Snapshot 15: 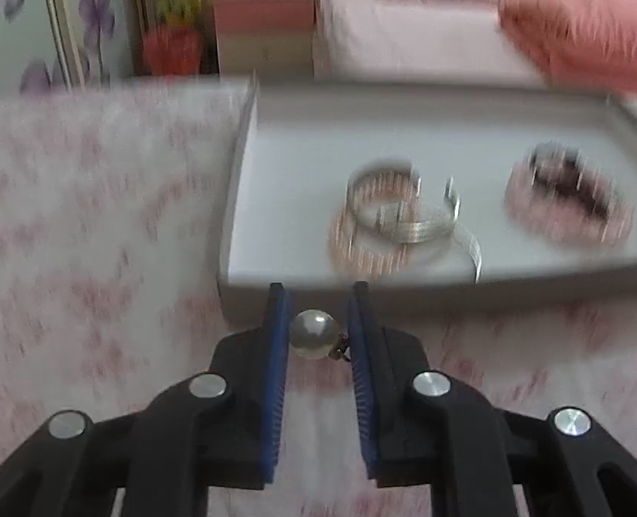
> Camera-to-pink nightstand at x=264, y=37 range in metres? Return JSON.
{"result_m": 1.827}
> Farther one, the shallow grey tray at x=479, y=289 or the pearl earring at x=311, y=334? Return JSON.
{"result": "shallow grey tray"}
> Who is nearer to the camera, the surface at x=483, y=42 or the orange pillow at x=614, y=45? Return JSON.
{"result": "orange pillow at x=614, y=45"}
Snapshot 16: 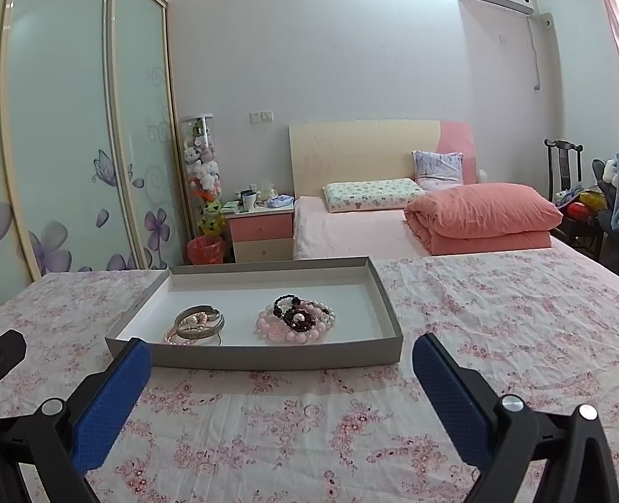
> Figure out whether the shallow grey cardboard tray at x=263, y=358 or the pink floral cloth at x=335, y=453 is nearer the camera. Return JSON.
{"result": "pink floral cloth"}
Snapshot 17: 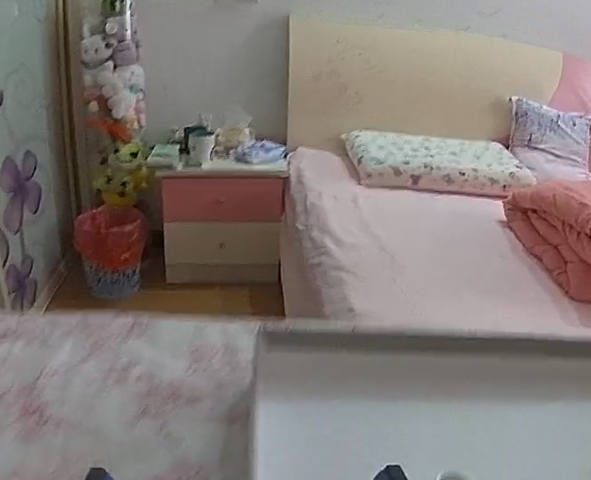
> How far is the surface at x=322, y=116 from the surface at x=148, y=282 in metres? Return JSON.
{"result_m": 0.950}
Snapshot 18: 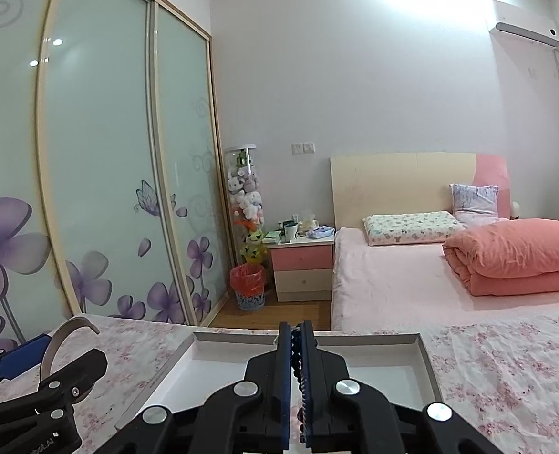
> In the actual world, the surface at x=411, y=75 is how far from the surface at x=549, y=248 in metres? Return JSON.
{"result_m": 1.720}
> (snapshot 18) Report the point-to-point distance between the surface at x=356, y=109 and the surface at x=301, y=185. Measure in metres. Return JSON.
{"result_m": 0.755}
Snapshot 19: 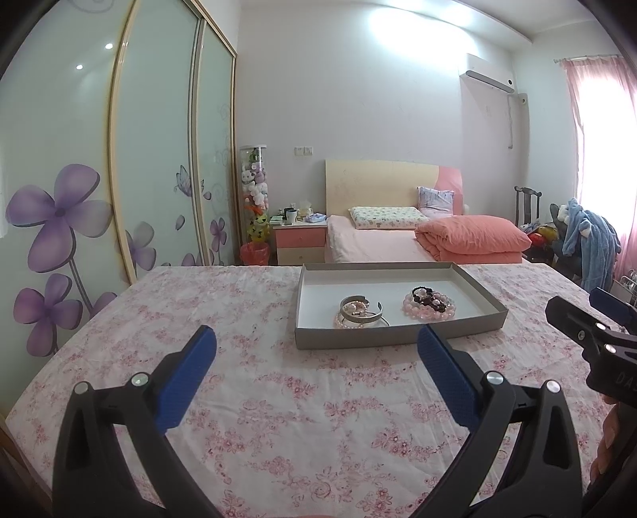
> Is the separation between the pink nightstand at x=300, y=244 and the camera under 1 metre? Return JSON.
{"result": false}
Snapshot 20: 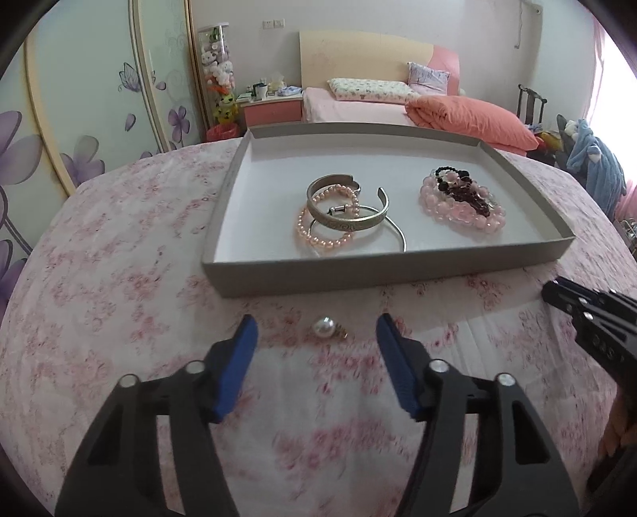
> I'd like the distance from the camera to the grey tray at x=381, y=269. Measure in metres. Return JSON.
{"result_m": 0.137}
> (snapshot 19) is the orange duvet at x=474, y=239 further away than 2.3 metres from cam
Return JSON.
{"result": false}
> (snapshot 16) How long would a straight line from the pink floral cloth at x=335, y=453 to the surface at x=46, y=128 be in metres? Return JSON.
{"result_m": 1.443}
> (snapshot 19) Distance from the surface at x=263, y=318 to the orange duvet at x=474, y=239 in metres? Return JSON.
{"result_m": 1.310}
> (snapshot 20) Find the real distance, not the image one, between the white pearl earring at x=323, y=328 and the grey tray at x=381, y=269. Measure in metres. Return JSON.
{"result_m": 0.047}
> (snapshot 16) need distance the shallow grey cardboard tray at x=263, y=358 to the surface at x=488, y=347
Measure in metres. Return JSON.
{"result_m": 0.249}
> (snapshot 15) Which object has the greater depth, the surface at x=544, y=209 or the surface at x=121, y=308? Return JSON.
{"result": "surface at x=544, y=209"}
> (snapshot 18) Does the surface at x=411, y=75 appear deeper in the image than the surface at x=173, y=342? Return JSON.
{"result": true}
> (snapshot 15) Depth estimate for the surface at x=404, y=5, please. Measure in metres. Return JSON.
{"result_m": 1.536}
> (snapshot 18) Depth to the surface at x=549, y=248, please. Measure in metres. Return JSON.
{"result_m": 0.848}
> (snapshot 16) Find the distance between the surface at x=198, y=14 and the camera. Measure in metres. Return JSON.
{"result_m": 1.890}
